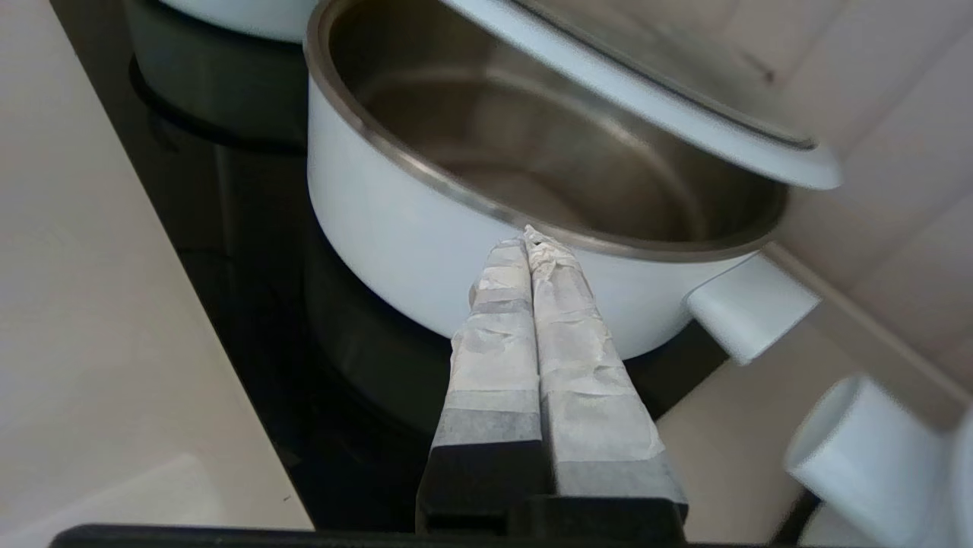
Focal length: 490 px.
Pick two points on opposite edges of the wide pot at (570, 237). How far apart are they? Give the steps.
True span ≈ 26.6 cm
Endpoints: (309, 99), (768, 342)
Apparent span = √((768 − 309)² + (342 − 99)²) = 519 px
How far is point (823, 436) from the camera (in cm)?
20.9
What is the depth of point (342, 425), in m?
0.235
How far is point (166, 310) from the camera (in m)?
0.248
